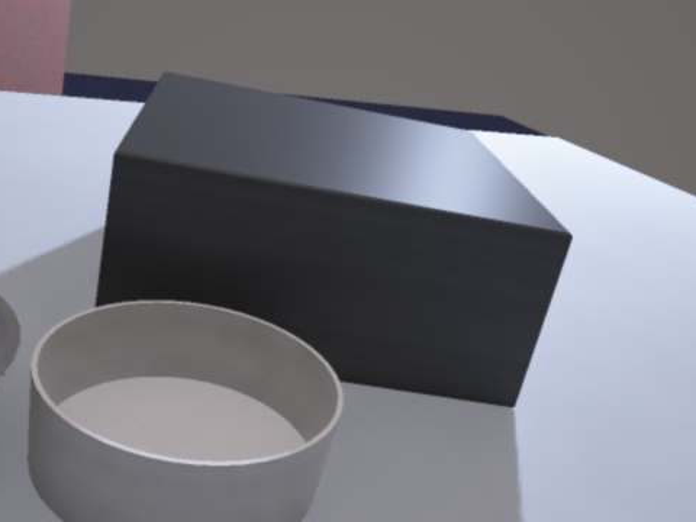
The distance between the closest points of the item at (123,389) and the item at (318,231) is 1.4 cm.
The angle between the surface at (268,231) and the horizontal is 90 degrees.
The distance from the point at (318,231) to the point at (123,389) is 7.3 cm.
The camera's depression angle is 21 degrees.
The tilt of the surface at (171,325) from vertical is 3 degrees.
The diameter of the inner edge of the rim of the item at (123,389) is 7.5 cm.
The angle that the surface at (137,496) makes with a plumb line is 3 degrees.
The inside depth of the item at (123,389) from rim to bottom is 2.4 cm.
